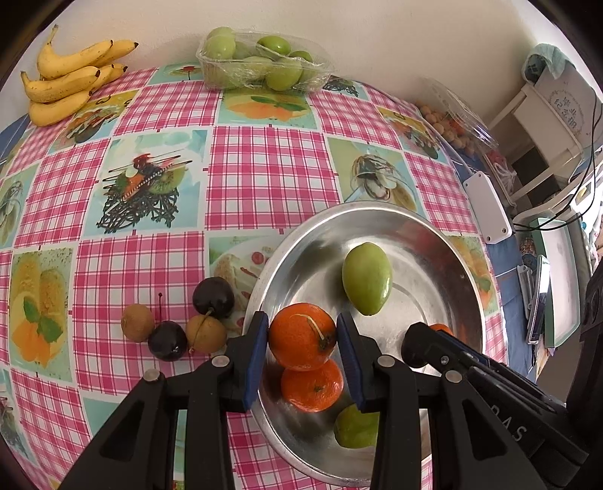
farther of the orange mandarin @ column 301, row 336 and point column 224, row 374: the orange mandarin @ column 301, row 336
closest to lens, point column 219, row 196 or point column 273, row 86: point column 219, row 196
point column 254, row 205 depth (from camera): 0.190 m
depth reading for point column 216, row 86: 0.222 m
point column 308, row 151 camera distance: 0.227 m
